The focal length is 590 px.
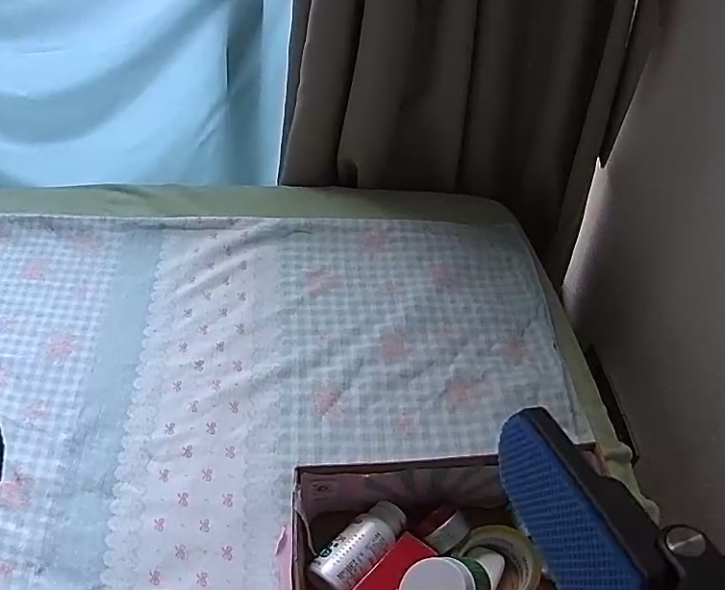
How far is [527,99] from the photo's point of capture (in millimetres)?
973

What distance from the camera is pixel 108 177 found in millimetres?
1175

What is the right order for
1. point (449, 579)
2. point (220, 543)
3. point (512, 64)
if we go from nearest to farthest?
point (449, 579), point (220, 543), point (512, 64)

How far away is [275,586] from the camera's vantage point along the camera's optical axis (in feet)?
1.759

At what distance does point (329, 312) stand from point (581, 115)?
554mm

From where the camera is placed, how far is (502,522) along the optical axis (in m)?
0.601

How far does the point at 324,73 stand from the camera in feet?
2.940

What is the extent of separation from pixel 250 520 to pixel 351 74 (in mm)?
681

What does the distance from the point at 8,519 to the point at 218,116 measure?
34.16 inches

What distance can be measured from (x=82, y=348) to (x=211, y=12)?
26.16 inches

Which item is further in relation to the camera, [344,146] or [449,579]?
[344,146]

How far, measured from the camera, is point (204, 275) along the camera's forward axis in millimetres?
824

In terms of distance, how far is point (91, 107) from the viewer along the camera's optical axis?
1064 millimetres

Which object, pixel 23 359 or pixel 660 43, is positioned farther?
pixel 660 43

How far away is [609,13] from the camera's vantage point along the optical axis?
2.620 feet

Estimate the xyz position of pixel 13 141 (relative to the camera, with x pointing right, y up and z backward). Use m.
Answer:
(-0.743, 0.326, -1.080)

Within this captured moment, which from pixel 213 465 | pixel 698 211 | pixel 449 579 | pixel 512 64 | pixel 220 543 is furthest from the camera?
pixel 512 64

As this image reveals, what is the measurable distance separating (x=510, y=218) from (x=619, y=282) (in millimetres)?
231

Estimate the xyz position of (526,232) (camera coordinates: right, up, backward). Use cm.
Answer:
(31.6, 11.3, -109.7)

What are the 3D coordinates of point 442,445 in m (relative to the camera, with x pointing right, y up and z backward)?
(0.097, -0.174, -0.673)

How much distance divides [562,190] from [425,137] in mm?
271

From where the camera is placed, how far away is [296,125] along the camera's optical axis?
97.0cm

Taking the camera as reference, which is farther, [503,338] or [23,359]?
[503,338]
